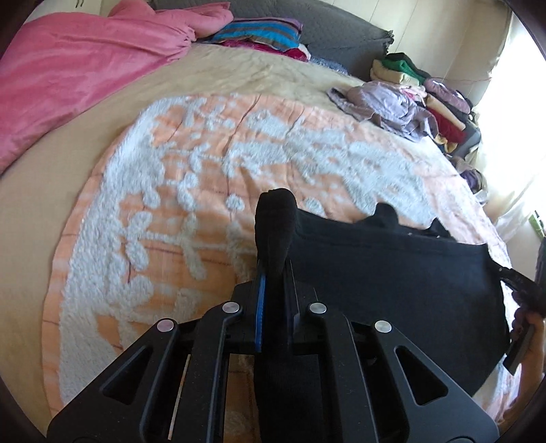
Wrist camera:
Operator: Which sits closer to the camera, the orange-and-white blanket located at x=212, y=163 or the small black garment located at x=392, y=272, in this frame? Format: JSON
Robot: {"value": "small black garment"}
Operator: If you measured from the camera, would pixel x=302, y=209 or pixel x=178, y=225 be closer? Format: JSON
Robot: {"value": "pixel x=178, y=225"}
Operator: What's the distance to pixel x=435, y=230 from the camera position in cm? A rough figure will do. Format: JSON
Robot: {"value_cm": 23}
